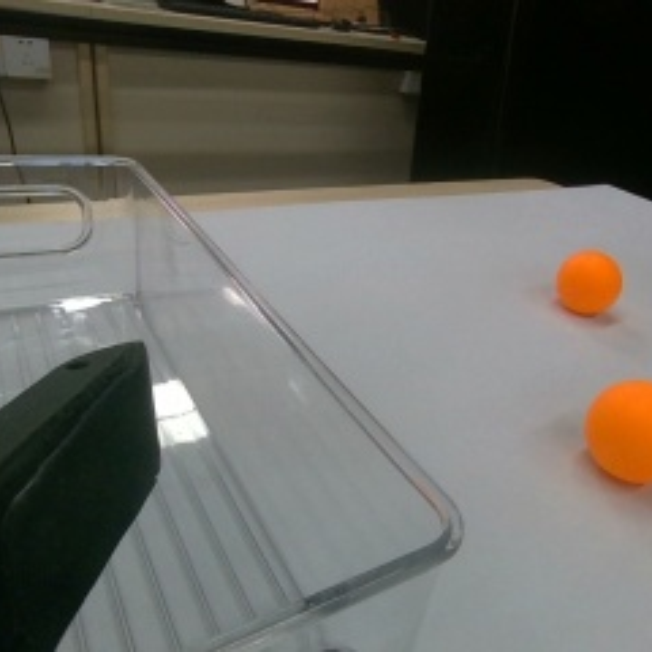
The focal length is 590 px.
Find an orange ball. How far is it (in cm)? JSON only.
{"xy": [637, 425], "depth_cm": 21.5}
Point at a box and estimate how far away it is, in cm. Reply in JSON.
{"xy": [23, 262], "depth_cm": 28.2}
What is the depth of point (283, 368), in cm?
16.1
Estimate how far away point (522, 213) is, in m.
0.55
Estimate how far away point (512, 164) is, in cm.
139.4
